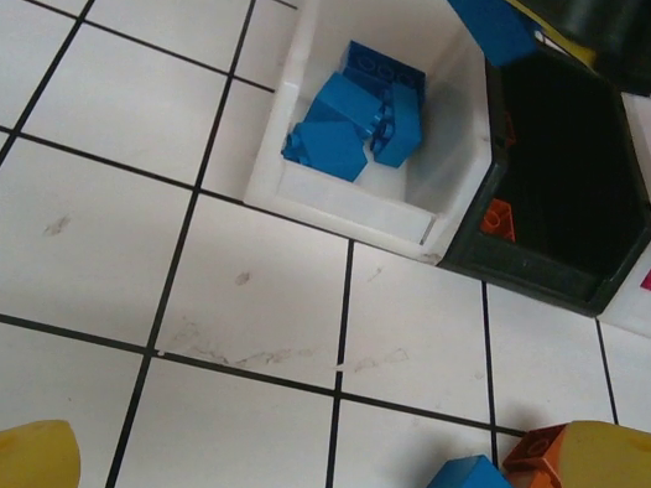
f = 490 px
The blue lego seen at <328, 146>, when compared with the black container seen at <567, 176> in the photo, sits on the left.
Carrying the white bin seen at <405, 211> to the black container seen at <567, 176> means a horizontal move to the right in the frame.
